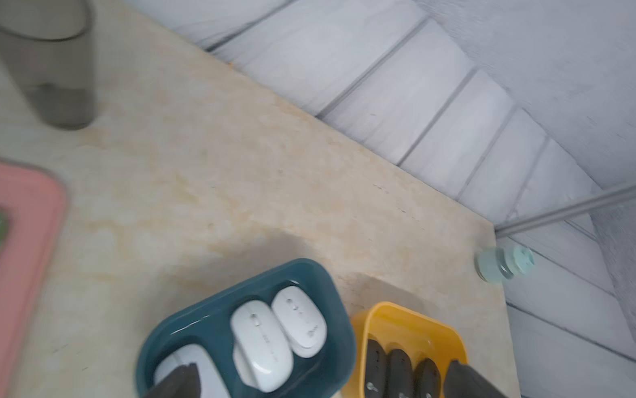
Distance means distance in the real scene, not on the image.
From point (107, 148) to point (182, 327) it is 22.9 centimetres.
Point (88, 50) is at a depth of 26.6 centimetres.
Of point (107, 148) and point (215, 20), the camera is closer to point (107, 148).
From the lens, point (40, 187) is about 28.9 centimetres away.
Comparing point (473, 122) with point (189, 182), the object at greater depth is point (473, 122).
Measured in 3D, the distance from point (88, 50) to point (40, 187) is 14.8 centimetres.
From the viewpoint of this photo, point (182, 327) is 31.2 centimetres away.
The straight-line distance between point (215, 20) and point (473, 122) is 55.5 centimetres.
